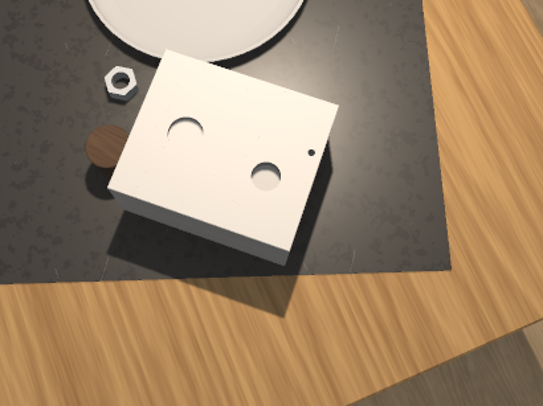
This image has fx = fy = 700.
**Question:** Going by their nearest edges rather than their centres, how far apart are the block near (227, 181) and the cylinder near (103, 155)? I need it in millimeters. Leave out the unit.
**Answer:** 5

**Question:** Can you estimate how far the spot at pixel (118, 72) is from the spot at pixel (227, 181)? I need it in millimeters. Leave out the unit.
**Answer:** 166

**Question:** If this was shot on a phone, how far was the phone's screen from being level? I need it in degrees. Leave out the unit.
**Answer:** 13

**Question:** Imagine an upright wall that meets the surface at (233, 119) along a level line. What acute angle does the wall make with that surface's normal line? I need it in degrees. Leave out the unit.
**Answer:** 0

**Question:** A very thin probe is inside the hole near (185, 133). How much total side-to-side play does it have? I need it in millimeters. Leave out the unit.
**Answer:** 28

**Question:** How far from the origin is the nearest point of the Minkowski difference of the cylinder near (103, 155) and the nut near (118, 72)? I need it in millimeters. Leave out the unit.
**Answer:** 37

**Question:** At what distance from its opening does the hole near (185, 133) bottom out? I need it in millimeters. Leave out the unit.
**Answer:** 5

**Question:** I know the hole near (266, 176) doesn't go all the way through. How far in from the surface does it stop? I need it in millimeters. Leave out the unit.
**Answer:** 9

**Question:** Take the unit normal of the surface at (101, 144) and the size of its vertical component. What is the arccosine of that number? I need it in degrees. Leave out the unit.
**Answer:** 0

